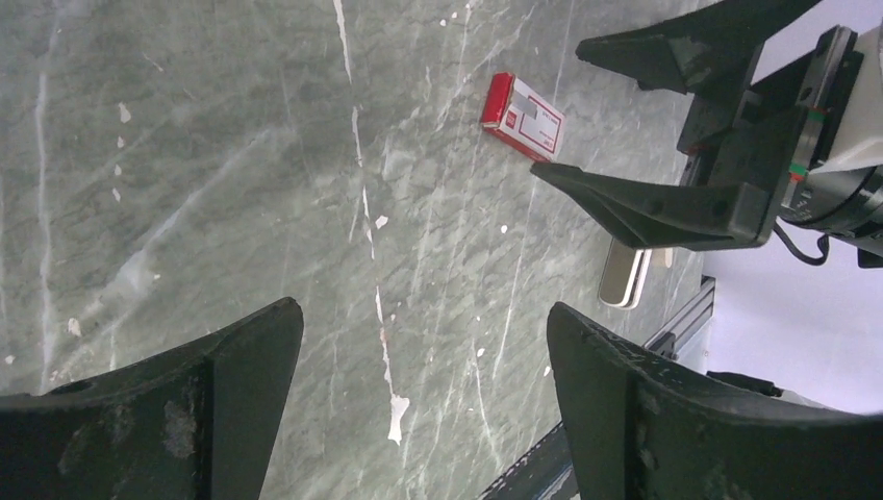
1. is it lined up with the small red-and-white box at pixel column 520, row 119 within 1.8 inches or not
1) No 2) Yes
1
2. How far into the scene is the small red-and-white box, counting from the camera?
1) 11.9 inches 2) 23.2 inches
1
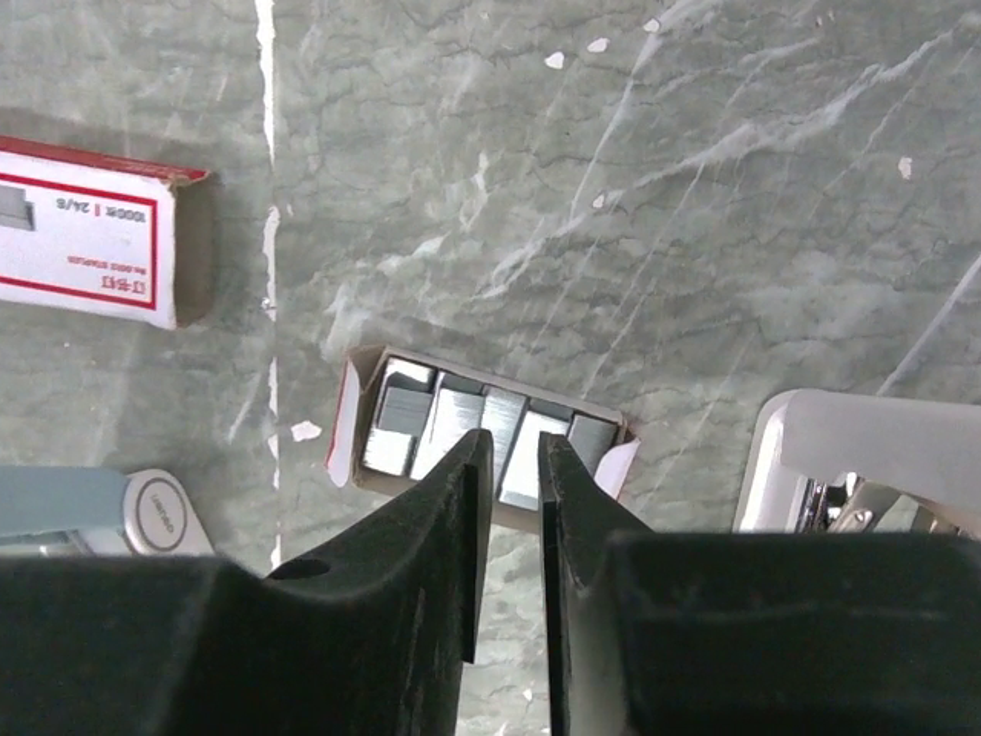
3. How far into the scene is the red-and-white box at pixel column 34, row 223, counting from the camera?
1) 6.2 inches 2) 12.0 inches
1
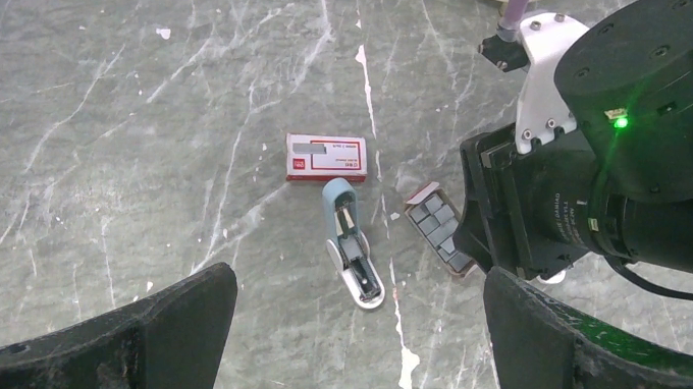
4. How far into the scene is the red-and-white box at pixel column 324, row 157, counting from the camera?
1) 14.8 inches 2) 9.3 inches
1
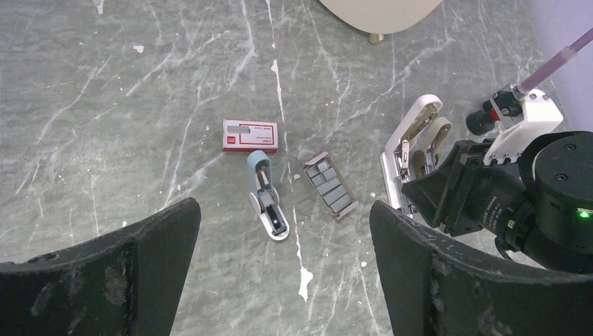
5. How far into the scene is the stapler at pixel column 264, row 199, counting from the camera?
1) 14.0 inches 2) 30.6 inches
1
